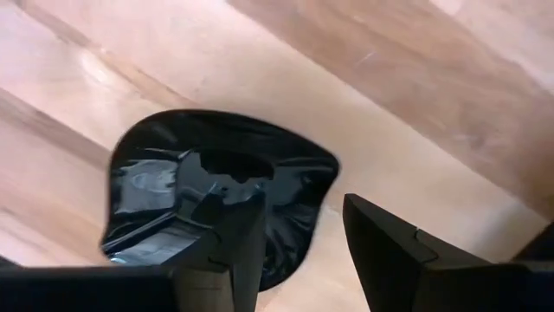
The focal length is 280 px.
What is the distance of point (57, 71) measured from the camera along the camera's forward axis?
13.0 cm

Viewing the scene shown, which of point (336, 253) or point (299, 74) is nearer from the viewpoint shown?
point (299, 74)

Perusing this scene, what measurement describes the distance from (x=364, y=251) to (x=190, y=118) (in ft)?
0.296

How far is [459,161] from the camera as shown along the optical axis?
0.138m

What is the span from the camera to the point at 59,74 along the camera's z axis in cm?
13.0

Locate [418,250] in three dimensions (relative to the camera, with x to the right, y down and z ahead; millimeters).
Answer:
(30, 21, 62)

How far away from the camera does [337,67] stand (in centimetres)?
12.4

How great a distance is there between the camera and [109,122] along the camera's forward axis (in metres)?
0.136

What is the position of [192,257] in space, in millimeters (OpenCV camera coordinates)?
(-19, 22, 60)

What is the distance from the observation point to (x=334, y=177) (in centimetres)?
13.6

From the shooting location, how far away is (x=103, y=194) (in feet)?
0.482

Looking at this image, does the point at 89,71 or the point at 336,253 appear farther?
the point at 336,253

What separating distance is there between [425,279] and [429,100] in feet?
0.319

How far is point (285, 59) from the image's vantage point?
0.124 meters

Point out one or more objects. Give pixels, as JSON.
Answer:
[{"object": "glossy plate", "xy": [164, 187]}]

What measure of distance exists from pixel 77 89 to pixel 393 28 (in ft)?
0.483
